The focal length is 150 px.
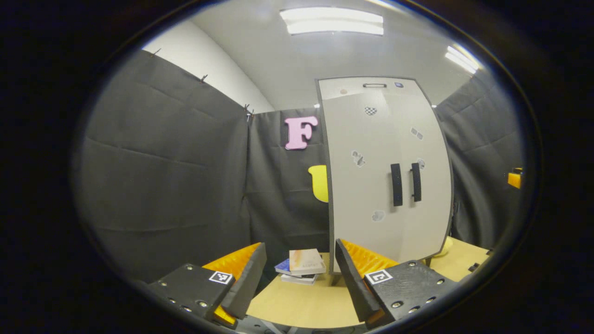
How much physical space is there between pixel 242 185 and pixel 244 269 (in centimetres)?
115.8

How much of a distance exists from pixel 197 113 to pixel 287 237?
1.290m

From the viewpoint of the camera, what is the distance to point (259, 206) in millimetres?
1174

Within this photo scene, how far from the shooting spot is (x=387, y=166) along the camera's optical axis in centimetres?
45.0

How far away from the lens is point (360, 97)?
1.698 ft

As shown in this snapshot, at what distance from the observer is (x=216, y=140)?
97.0cm

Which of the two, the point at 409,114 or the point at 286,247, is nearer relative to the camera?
the point at 409,114

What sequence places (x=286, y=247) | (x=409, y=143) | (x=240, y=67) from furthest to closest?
(x=240, y=67) > (x=286, y=247) > (x=409, y=143)

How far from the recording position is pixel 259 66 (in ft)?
6.290

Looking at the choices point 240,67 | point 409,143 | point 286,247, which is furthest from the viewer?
point 240,67

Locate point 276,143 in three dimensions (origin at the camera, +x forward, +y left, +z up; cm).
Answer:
(131.3, 17.6, 26.4)

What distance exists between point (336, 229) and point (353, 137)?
39.7 centimetres

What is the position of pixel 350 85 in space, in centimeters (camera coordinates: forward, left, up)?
(60.0, -27.0, 47.8)

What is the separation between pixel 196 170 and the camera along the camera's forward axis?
30.49 inches

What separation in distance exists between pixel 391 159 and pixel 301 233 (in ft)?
3.191

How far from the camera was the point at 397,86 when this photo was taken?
20.05 inches

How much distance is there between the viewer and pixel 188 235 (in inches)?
23.66

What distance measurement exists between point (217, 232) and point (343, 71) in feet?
9.851

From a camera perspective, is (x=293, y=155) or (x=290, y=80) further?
(x=290, y=80)

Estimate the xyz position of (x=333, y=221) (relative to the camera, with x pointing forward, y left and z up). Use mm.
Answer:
(508, -140, -222)

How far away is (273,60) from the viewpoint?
1781 millimetres

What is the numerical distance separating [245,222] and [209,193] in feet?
1.384
